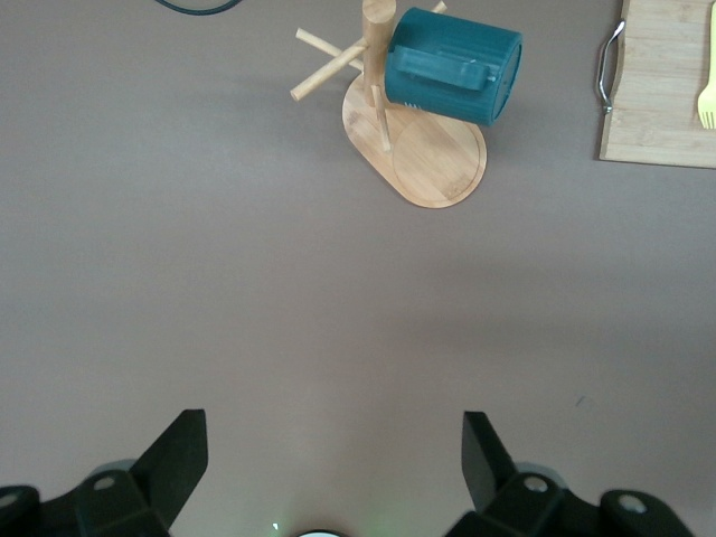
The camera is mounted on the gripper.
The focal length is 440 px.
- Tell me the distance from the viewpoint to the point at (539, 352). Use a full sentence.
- From the lens, the point at (539, 352) is about 64.8 centimeters away.
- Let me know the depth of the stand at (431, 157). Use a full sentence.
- The distance between the camera and the stand at (431, 157) comes out to 59.4 centimeters.
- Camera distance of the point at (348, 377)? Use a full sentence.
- From where the picture was taken, the point at (348, 377) is about 65.6 centimeters away.
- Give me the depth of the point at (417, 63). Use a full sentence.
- Along the camera's viewing axis, the point at (417, 63) is 33.8 centimeters out.
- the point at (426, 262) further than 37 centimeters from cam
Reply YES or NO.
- YES
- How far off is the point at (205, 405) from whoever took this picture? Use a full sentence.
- The camera is separated from the point at (205, 405) by 66.4 centimeters.
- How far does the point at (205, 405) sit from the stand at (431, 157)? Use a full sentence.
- Between the stand at (431, 157) and the point at (205, 405), the distance is 49.9 centimeters.
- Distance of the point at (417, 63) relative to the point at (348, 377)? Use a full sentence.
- The straight-line distance between the point at (348, 377) and the point at (417, 63) is 45.7 centimeters.
